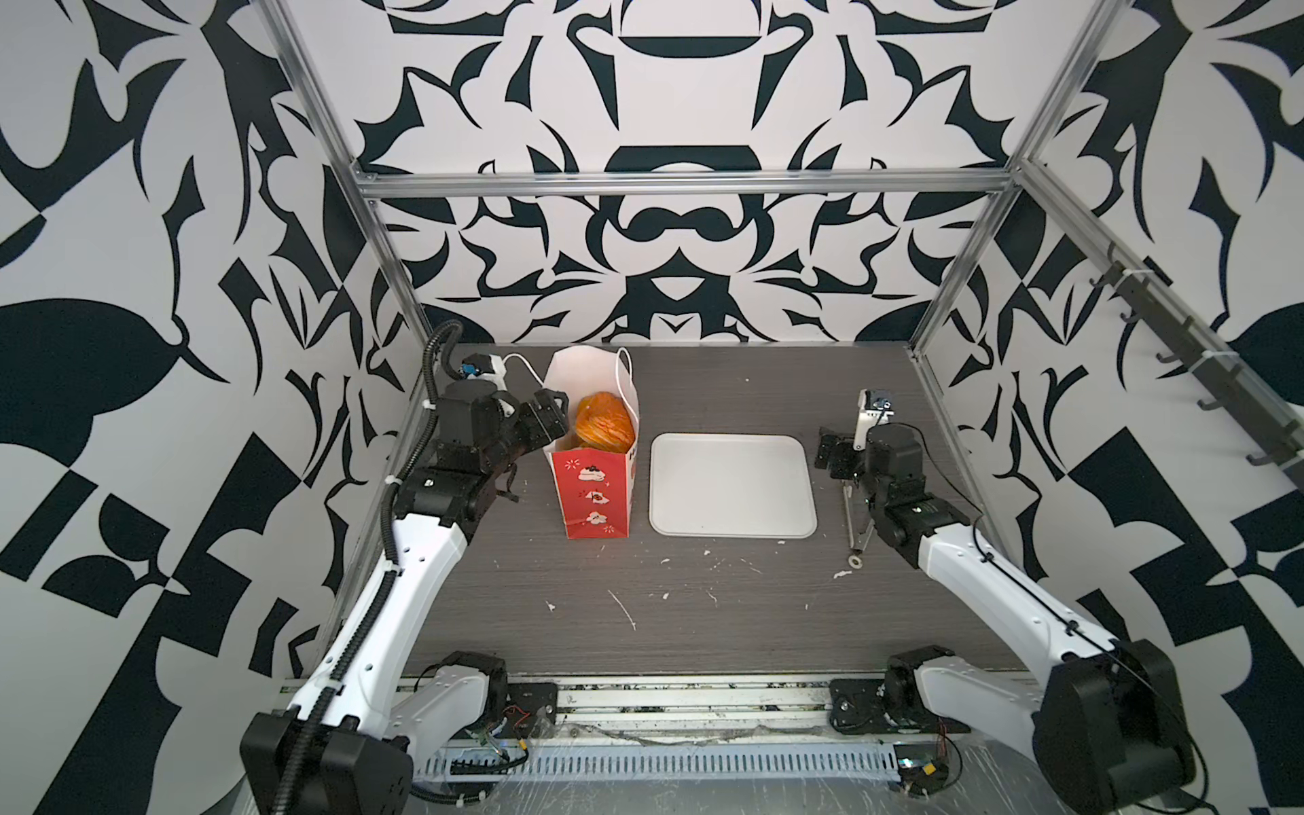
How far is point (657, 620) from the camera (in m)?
0.84
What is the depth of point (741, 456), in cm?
103.2
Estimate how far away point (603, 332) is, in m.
1.25
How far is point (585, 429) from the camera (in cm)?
86.3
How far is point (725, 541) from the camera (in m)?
0.92
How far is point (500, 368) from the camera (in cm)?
69.9
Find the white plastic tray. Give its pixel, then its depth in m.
(701, 485), 0.985 m
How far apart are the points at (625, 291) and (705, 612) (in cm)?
68.9
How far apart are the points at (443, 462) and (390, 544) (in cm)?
11.1
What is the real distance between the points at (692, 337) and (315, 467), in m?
0.81
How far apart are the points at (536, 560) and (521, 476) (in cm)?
28.6
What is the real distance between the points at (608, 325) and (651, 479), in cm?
42.1
